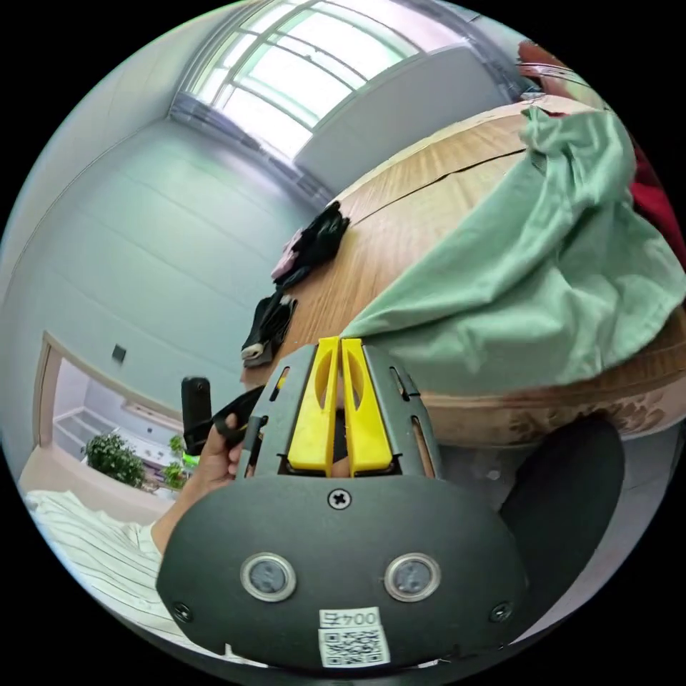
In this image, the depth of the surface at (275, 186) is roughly 241.8 centimetres.
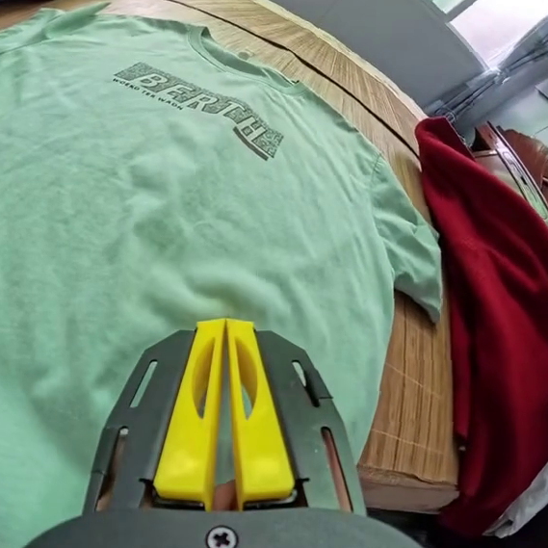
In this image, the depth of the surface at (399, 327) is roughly 38.8 centimetres.
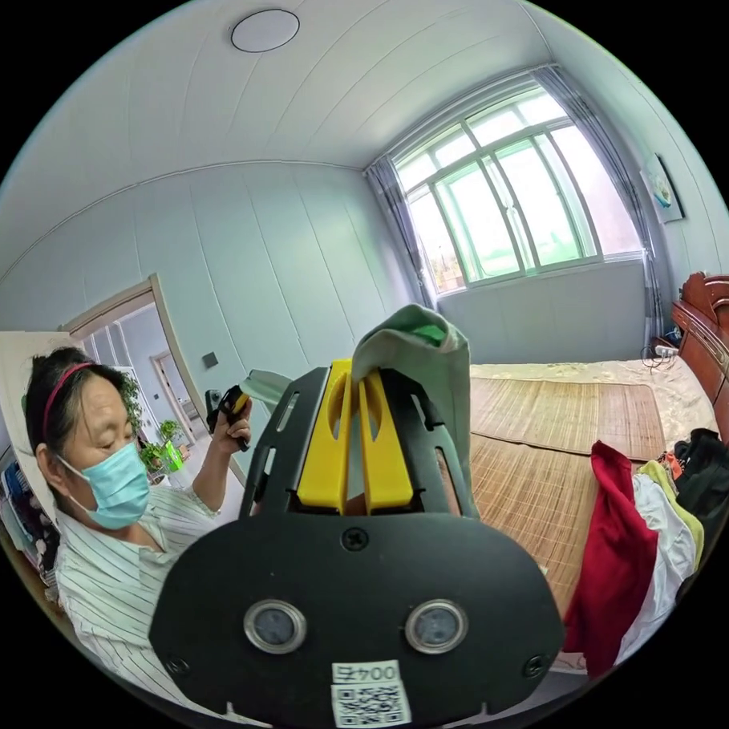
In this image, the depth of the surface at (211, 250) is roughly 191.6 centimetres.
